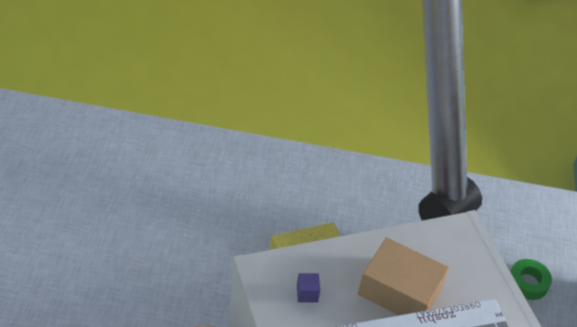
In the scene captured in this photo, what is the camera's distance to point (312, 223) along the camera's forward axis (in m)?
1.363

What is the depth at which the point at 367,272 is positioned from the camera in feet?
3.228

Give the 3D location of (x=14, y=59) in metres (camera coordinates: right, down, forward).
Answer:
(-0.791, -0.301, 2.654)

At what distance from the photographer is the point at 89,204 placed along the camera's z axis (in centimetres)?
135.2

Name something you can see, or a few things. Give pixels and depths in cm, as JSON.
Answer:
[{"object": "block", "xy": [308, 287], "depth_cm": 98.5}]

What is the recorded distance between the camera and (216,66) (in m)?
2.710

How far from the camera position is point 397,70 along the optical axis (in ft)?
9.100

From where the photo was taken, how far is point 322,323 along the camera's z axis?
38.63 inches

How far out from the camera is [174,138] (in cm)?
146.1

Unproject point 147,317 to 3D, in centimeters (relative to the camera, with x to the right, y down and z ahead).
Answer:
(-18.9, 20.6, 122.4)

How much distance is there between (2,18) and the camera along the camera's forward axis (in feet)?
9.106
